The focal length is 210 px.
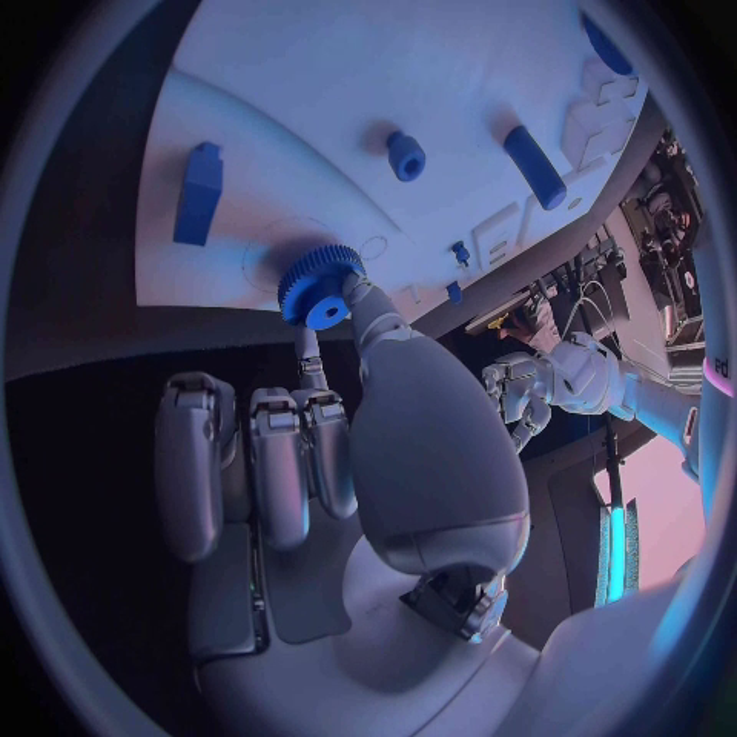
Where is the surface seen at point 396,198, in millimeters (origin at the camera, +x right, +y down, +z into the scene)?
(18, -71, 94)

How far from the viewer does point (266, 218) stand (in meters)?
0.088

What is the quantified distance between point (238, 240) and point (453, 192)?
0.415ft

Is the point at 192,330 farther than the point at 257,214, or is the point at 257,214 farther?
the point at 192,330

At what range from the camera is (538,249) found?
0.269m

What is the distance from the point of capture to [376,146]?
6.4 cm

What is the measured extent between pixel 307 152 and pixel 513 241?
0.851ft

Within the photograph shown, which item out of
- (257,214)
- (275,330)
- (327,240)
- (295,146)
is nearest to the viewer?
(295,146)

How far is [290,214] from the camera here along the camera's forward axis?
93 millimetres

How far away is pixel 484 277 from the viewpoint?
31.1 cm

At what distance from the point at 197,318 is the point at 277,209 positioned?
10.9 cm

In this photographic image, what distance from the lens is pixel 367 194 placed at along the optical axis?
84 mm

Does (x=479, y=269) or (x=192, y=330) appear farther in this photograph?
(x=479, y=269)

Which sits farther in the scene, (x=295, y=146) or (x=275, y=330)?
(x=275, y=330)

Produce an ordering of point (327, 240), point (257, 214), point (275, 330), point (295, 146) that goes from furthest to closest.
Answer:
point (275, 330), point (327, 240), point (257, 214), point (295, 146)

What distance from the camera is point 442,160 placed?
7.8 cm

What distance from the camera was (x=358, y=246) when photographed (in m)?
0.138

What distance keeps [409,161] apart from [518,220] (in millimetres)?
184

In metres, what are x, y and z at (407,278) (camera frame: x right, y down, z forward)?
(0.049, -0.079, 0.217)

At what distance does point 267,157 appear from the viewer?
0.062 meters

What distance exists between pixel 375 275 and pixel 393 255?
26mm

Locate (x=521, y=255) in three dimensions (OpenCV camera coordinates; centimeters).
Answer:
(27.1, -15.5, 27.4)

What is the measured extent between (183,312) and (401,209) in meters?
0.163
